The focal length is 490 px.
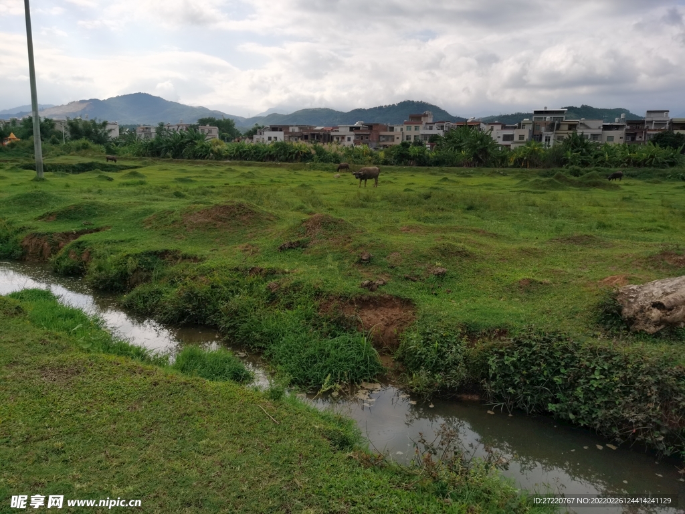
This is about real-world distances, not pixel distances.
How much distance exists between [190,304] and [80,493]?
200 inches

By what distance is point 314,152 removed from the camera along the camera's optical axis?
44.2 m

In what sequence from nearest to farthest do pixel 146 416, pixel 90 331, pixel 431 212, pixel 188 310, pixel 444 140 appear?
pixel 146 416, pixel 90 331, pixel 188 310, pixel 431 212, pixel 444 140

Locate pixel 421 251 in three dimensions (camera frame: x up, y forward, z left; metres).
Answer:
(0.11, 9.30, -1.50)

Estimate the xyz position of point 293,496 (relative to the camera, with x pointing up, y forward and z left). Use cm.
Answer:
(-180, 368, 37)

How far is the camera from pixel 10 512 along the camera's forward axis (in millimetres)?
3340

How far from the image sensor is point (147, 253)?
10.4 metres

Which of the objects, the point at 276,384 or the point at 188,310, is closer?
the point at 276,384

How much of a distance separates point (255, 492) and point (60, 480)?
143cm

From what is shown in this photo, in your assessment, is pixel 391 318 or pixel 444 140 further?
pixel 444 140

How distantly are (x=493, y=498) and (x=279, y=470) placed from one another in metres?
1.74

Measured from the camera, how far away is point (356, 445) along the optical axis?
4723 mm

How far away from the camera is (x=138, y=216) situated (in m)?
13.4

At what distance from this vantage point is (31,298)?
8.41 metres

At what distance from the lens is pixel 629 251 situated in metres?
9.84

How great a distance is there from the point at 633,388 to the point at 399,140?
7222cm

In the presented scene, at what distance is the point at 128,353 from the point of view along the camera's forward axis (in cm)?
664

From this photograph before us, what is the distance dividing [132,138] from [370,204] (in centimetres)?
5344

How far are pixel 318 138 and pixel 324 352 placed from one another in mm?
71483

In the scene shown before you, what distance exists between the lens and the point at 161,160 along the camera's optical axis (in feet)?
140

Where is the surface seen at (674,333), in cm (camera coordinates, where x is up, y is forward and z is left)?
(-98, 623, -423)

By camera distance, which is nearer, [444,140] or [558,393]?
[558,393]

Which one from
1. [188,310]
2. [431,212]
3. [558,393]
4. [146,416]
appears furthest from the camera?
[431,212]
